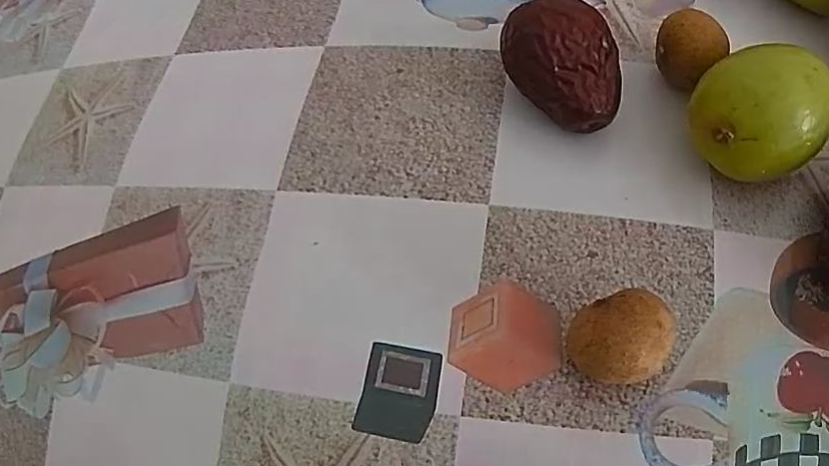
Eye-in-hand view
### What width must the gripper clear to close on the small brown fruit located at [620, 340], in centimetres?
roughly 2.7 centimetres

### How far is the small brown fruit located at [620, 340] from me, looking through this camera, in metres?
roughly 0.142 metres

